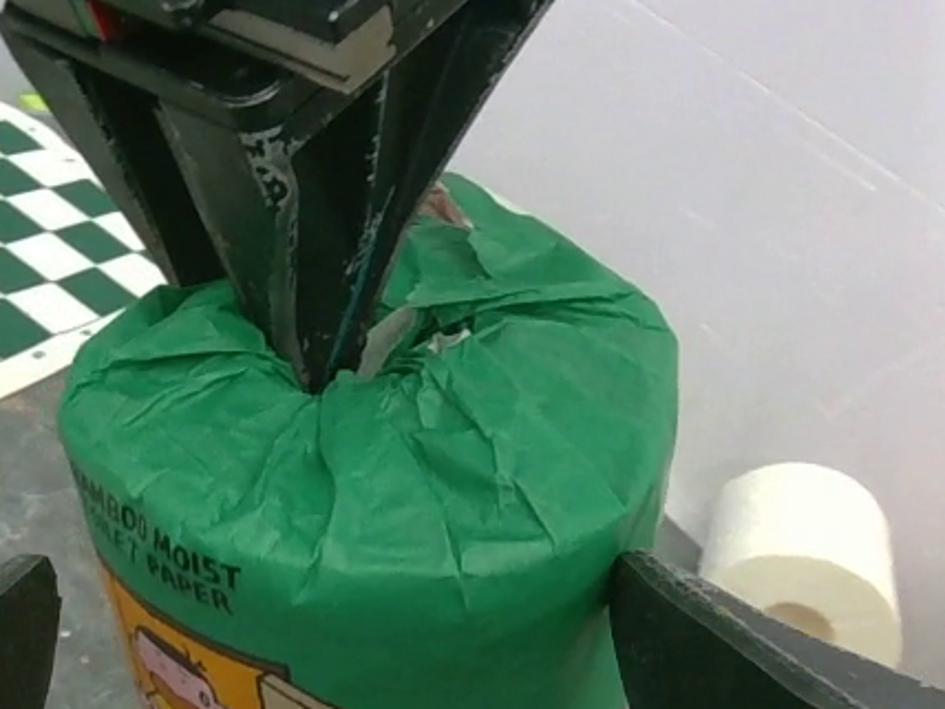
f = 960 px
If you sort the mat-side green roll seen at <363, 537> and the bare white roll seen at <798, 542> by x ascending, which is at index 0, the mat-side green roll seen at <363, 537> or the bare white roll seen at <798, 542>?
=> the mat-side green roll
Which direction, right or left, in the image should the mat-side green roll seen at <363, 537> be carried to place it onto the bare white roll seen at <798, 542>?
=> right
